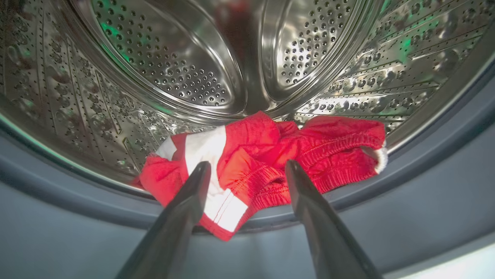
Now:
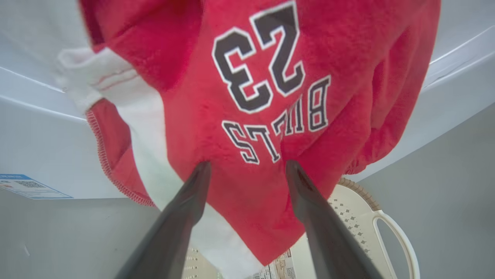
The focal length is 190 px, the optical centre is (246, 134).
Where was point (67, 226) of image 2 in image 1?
out of view
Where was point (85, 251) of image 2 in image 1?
out of view
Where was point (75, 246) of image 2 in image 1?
out of view
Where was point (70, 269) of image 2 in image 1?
out of view
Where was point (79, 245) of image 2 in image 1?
out of view
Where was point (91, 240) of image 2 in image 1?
out of view
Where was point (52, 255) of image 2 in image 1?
out of view
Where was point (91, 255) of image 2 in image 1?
out of view
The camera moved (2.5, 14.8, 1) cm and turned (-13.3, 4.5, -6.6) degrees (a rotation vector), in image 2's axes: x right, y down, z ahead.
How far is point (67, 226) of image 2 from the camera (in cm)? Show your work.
Same point in image 1: out of view, so can't triangulate
Estimated depth ≈ 34.0 cm
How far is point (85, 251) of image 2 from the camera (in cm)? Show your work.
Same point in image 1: out of view, so can't triangulate
Estimated depth ≈ 32.4 cm
